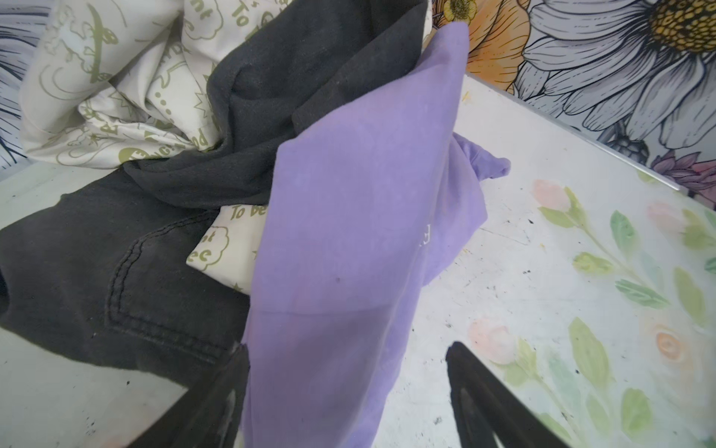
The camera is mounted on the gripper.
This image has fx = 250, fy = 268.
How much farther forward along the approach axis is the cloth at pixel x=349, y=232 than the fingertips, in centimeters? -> The cloth at pixel x=349, y=232: 5.3 centimeters.
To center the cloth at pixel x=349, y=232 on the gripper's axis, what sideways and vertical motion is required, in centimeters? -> Move the gripper 0.1 centimeters to the right and 2.1 centimeters up.
